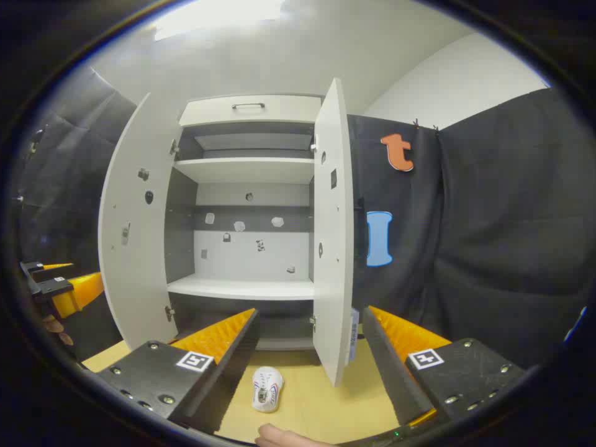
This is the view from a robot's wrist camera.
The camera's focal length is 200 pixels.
The distance from the camera to the surface at (458,113) exceeds that to the surface at (266,288) by 17.7 cm.
The camera sees the surface at (428,101) at a depth of 106.2 cm.
From where the picture was taken, the surface at (380,164) is about 98.0 cm away.
In this photo, of the surface at (428,104) and the surface at (472,185), the more distant one is the surface at (428,104).
The distance from the surface at (458,113) to the surface at (452,195) is 68.6 cm.
